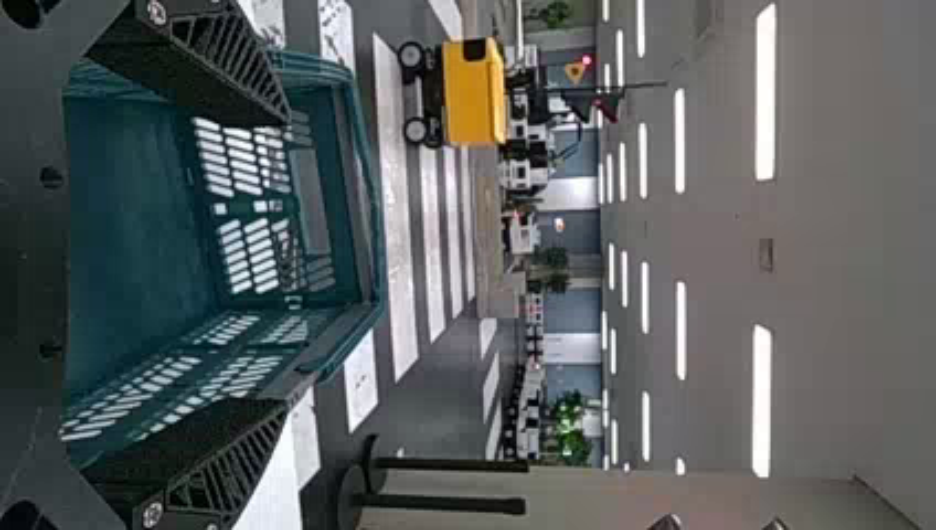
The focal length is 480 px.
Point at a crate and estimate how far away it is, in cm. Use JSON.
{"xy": [228, 281], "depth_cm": 42.3}
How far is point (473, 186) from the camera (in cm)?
651.8
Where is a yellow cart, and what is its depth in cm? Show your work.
Pixel: (455, 69)
Edge pixels: (450, 42), (455, 144)
Size in pixels = √((455 − 450)² + (144 − 42)²) = 102 px
Actual size ≈ 69.4 cm
Depth = focal length × actual size ÷ size in pixels = 480 × 69.4 ÷ 102 = 326.6 cm
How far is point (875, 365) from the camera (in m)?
2.47
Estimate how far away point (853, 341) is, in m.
2.64
